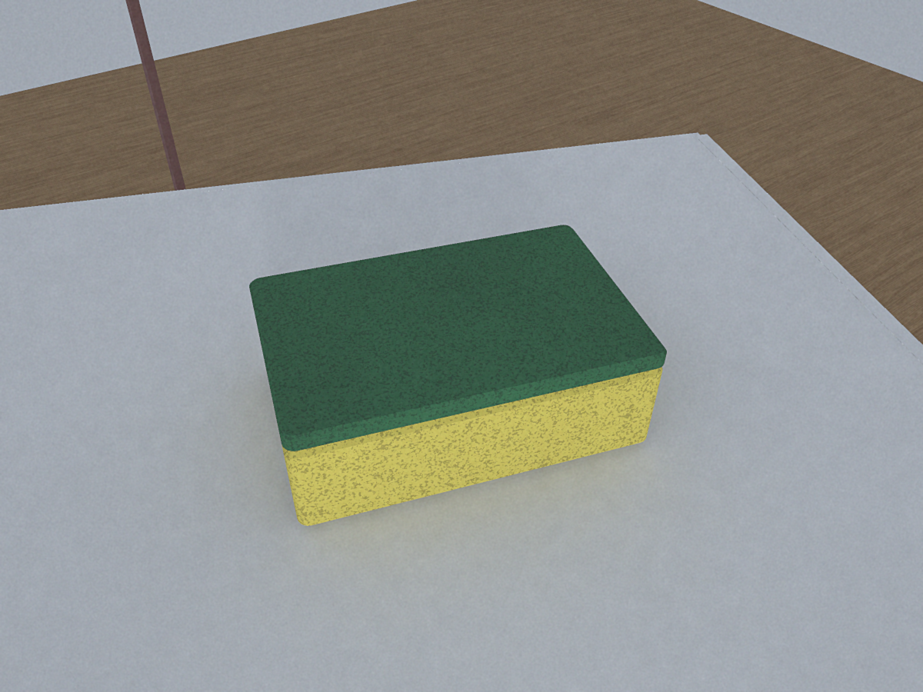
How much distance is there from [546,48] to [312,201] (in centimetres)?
462.5

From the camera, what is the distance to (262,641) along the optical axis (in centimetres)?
20.7

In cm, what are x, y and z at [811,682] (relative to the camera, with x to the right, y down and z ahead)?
(8.8, 8.4, 20.0)

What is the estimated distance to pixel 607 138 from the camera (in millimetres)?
3819

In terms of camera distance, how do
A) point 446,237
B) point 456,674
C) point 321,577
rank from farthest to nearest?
point 446,237 → point 321,577 → point 456,674

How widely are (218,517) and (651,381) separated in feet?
0.44

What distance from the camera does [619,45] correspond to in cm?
469.5

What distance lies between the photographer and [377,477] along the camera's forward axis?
0.23m

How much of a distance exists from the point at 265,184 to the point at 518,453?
0.684ft

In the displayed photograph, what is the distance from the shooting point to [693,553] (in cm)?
22.8

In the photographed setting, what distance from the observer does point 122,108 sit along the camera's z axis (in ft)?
13.14

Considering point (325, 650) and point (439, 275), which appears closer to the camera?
point (325, 650)

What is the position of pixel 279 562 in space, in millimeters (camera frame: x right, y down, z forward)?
(-51, 61, 225)

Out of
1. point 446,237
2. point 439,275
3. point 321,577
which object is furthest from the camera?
point 446,237

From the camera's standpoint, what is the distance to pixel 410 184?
381 mm

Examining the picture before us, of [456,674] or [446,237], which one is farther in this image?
[446,237]

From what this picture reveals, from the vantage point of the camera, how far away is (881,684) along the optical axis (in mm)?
200

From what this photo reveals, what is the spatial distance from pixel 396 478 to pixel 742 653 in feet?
0.34

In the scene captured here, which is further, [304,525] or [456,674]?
[304,525]

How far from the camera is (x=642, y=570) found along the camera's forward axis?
0.22 m

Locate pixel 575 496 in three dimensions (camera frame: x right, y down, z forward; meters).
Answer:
(0.035, 0.046, 0.243)

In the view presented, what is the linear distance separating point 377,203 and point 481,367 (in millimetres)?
164

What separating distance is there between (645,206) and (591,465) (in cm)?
16.1
